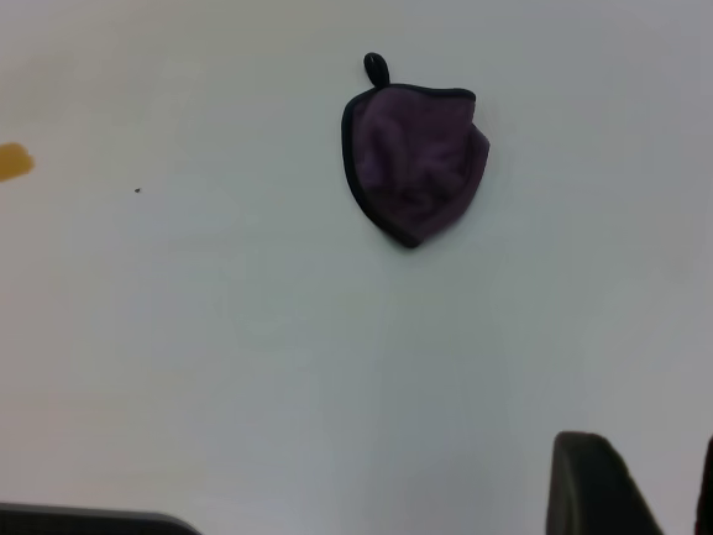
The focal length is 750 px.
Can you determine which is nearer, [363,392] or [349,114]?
[363,392]

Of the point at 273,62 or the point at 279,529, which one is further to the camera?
the point at 273,62

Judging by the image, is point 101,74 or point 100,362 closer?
point 100,362

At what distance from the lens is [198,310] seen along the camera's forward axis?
53.0 cm

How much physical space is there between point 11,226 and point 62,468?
19.4cm

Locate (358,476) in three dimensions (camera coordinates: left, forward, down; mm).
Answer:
(-2, 473, 132)

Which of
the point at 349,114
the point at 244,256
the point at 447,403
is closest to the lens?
the point at 447,403

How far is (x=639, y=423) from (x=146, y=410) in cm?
32.5

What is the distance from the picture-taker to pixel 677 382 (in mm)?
518

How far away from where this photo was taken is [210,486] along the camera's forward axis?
0.47 meters

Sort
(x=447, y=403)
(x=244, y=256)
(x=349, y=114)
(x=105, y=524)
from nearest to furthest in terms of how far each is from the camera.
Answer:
1. (x=105, y=524)
2. (x=447, y=403)
3. (x=244, y=256)
4. (x=349, y=114)

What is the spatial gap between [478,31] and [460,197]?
207 mm

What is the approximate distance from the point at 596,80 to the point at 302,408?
39.9cm

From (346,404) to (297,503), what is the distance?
7.1cm

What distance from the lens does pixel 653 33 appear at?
70.8cm

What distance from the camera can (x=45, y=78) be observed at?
25.23 inches

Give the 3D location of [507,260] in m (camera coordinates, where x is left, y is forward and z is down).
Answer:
(-0.113, 0.566, -0.006)

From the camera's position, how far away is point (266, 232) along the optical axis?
0.57 m

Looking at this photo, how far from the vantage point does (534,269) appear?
1.844 ft

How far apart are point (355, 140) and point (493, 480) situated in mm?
288

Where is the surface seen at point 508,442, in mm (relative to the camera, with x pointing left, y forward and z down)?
(-99, 489, 115)

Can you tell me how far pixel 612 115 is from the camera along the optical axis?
25.59 inches

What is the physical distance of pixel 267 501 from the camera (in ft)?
1.52
